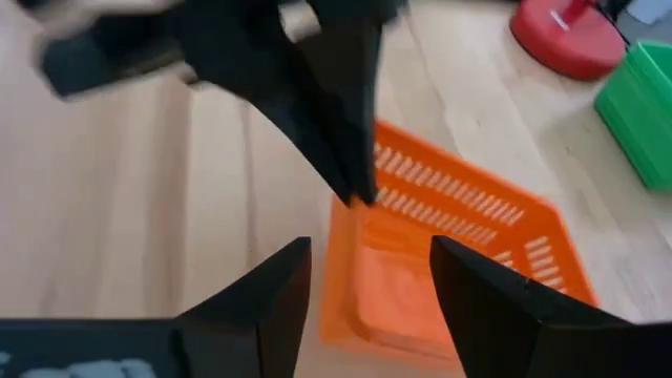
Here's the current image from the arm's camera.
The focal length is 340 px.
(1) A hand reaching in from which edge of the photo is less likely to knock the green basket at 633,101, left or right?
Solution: Left
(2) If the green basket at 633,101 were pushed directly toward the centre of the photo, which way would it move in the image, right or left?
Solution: Left
